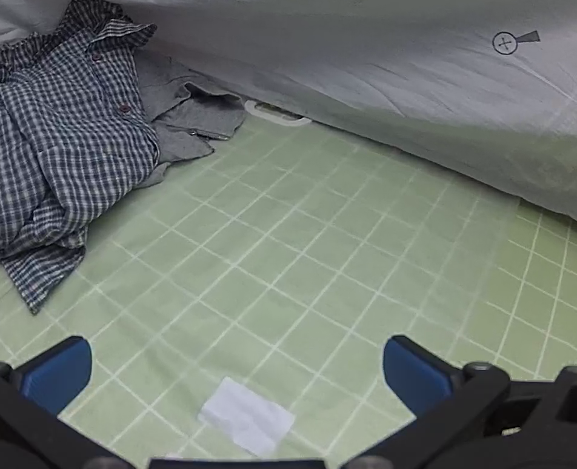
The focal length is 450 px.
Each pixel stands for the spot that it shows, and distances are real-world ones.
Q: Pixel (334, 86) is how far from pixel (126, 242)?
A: 0.322 m
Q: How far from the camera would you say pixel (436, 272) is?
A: 0.387 m
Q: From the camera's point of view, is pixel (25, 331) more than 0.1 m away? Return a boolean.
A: True
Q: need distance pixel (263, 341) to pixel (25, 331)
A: 0.197 m
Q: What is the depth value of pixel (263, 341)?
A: 0.332 m
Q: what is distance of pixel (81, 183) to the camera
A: 0.378 m
